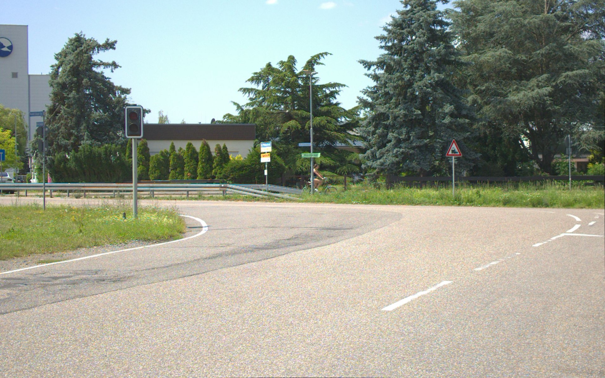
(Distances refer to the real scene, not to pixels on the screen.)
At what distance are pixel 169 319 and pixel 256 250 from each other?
325 inches

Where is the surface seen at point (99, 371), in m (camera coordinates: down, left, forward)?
(1.34, 1.45, 7.82)

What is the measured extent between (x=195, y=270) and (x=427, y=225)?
1102 cm

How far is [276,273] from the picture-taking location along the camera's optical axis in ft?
48.3

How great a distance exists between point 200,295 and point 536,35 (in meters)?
60.7

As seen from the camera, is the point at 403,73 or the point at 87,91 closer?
the point at 403,73

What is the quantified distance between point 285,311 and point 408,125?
55.2 meters

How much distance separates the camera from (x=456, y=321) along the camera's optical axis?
1059cm

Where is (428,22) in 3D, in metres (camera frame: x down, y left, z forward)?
(-9.78, -7.76, 65.54)

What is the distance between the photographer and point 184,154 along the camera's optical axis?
6523cm

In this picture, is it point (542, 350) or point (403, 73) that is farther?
point (403, 73)

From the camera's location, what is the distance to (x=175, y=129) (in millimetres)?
72408

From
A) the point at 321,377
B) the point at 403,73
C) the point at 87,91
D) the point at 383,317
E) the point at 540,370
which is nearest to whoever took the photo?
the point at 321,377

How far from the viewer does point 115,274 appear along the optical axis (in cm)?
1475

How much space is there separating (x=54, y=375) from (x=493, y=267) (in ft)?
31.1

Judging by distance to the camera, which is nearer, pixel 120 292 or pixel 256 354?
pixel 256 354

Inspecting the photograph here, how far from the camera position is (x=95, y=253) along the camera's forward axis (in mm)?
18630

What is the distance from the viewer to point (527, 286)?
1358 cm

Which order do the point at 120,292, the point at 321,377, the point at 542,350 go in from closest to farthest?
the point at 321,377 → the point at 542,350 → the point at 120,292

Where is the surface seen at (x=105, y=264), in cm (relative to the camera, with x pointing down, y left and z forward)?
(117, 289, 1603)

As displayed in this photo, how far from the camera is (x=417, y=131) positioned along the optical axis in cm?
6509

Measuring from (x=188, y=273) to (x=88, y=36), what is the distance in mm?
58576

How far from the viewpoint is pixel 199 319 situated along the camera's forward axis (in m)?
10.5
